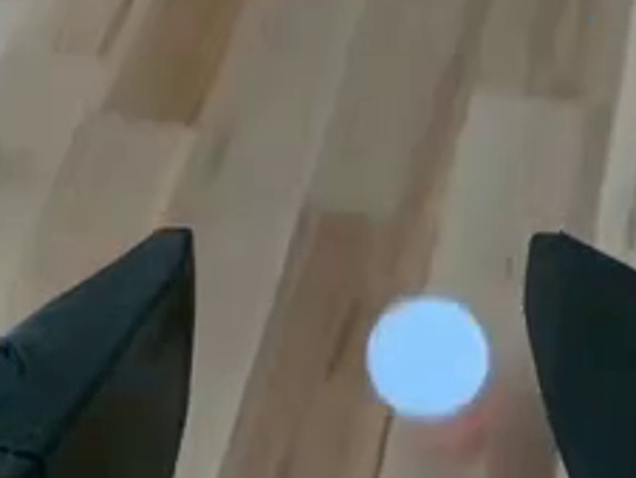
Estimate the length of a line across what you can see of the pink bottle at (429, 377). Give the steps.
Actual span ~ 2.6 cm
Edge pixels: (368, 377), (490, 377)
Apparent span = 490 - 368 = 122 px
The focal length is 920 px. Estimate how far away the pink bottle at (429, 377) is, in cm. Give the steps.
Depth = focal length * actual span / apparent span = 920 * 2.6 / 122 = 19.6 cm
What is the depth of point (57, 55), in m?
0.34
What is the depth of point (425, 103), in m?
0.30
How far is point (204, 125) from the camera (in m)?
0.31
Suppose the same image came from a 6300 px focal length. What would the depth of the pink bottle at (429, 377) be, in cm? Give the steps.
Depth = focal length * actual span / apparent span = 6300 * 2.6 / 122 = 134.3 cm
